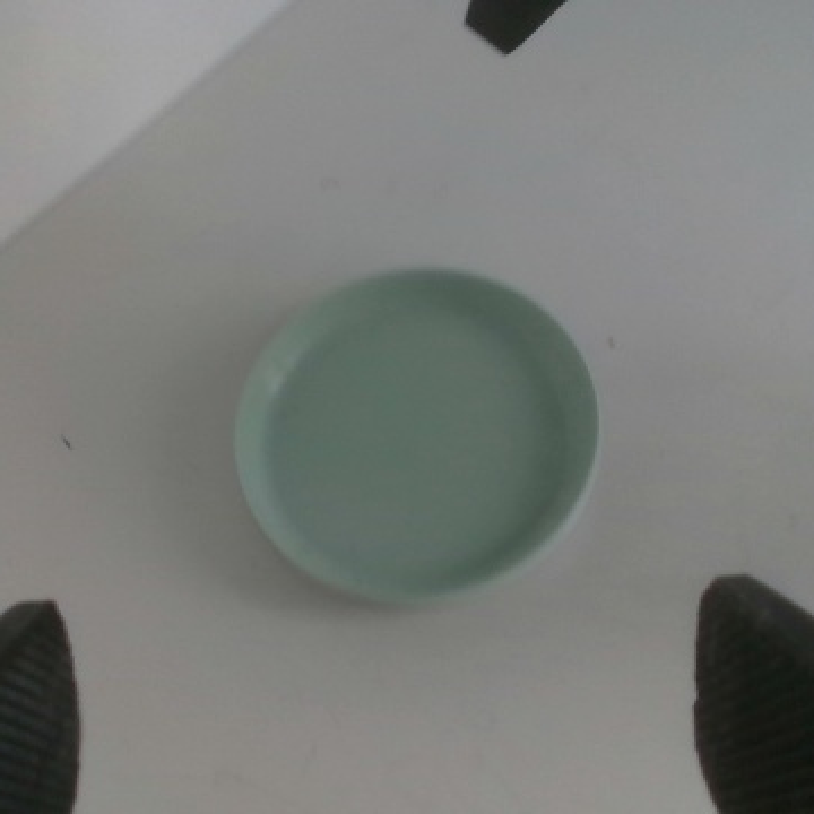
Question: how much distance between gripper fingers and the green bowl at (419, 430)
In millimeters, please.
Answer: The fingertips are 435 mm from the green bowl at (419, 430).

